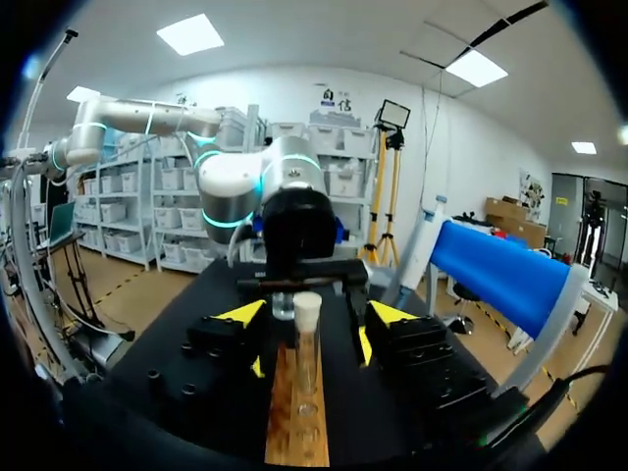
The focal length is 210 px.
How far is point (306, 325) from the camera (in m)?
0.15
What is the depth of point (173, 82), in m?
1.89
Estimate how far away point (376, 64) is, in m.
1.82
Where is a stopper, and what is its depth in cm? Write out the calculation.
Pixel: (307, 306)
Endpoints: (294, 312), (319, 312)
Apparent span = 319 - 294 = 25 px
Real span ≈ 1.9 cm
Depth = focal length * real span / apparent span = 210 * 1.9 / 25 = 16.0 cm
